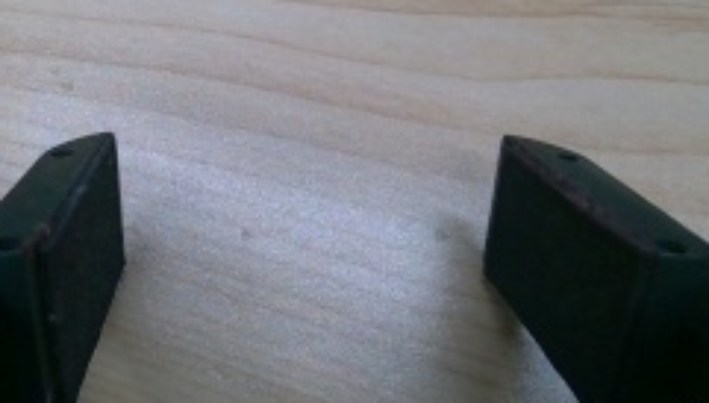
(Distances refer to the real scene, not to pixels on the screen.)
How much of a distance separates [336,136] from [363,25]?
2.9 cm

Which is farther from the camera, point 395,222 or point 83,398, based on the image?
point 395,222

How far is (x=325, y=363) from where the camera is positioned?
11.0cm

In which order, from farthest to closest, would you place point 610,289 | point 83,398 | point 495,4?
point 495,4 > point 83,398 > point 610,289

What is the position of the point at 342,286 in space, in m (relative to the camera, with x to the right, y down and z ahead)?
(-0.003, 0.015, 0.116)

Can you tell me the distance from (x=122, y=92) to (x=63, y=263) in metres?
0.07

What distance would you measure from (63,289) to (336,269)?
2.22 inches

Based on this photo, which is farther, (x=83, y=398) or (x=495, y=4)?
(x=495, y=4)

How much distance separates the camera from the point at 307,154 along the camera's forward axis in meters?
0.12

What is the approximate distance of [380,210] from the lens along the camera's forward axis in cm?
12.3

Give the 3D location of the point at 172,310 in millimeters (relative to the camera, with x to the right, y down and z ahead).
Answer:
(-32, 19, 109)

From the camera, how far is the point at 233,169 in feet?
0.40

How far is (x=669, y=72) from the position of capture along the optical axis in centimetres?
14.6

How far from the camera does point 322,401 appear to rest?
0.11m

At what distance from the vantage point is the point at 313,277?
0.378 feet

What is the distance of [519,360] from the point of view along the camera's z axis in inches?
4.54

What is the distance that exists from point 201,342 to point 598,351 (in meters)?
0.06

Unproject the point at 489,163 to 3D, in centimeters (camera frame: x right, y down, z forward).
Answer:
(2.6, -0.8, 13.0)

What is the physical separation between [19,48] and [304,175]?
67 millimetres

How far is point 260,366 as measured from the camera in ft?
0.35

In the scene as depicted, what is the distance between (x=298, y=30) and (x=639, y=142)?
7.3cm

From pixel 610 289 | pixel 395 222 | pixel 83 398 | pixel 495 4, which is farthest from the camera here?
pixel 495 4

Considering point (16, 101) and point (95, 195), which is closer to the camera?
point (95, 195)
